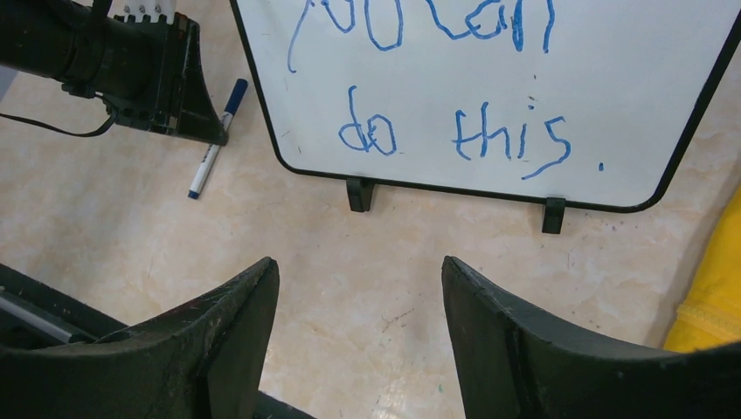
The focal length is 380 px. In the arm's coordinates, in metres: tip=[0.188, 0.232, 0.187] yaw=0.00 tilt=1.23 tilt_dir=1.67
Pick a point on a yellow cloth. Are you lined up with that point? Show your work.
Yellow cloth: at (706, 327)
Where the gripper would land if lowered straight down: (419, 308)
Gap right in the image ≈ 0.183 m
Gap up in the image ≈ -0.020 m
Image right, in the arm's axes = (cos(yaw), sin(yaw)) = (cos(0.00), sin(0.00)) = (1.000, 0.000)
Image up, in the arm's axes = (-sin(yaw), cos(yaw)) = (0.000, 1.000)
Move = gap right × image right + gap up × image up = 0.183 × (1.000, 0.000) + (-0.020) × (0.000, 1.000) = (0.183, -0.020) m
Target = tip + move = (0.188, 0.232) + (0.183, -0.020) = (0.371, 0.212) m
Length of the move = √(0.183² + (-0.020)²) = 0.184 m
Lined up (within 0.02 m)? 0.184 ≥ 0.02, so no
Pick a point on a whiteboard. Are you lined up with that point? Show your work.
Whiteboard: at (518, 99)
Where the gripper would land if lowered straight down: (419, 308)
Gap right in the image ≈ 0.081 m
Gap up in the image ≈ 0.117 m
Image right, in the arm's axes = (cos(yaw), sin(yaw)) = (cos(0.00), sin(0.00)) = (1.000, 0.000)
Image up, in the arm's axes = (-sin(yaw), cos(yaw)) = (0.000, 1.000)
Move = gap right × image right + gap up × image up = 0.081 × (1.000, 0.000) + 0.117 × (0.000, 1.000) = (0.081, 0.117) m
Target = tip + move = (0.188, 0.232) + (0.081, 0.117) = (0.269, 0.349) m
Length of the move = √(0.081² + 0.117²) = 0.142 m
Lined up (within 0.02 m)? 0.142 ≥ 0.02, so no
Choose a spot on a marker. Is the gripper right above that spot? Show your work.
Marker: at (240, 87)
Where the gripper would land if lowered straight down: (419, 308)
Gap right in the image ≈ -0.183 m
Gap up in the image ≈ 0.238 m
Image right, in the arm's axes = (cos(yaw), sin(yaw)) = (cos(0.00), sin(0.00)) = (1.000, 0.000)
Image up, in the arm's axes = (-sin(yaw), cos(yaw)) = (0.000, 1.000)
Move = gap right × image right + gap up × image up = -0.183 × (1.000, 0.000) + 0.238 × (0.000, 1.000) = (-0.183, 0.238) m
Target = tip + move = (0.188, 0.232) + (-0.183, 0.238) = (0.005, 0.470) m
Length of the move = √((-0.183)² + 0.238²) = 0.300 m
Lined up (within 0.02 m)? 0.300 ≥ 0.02, so no
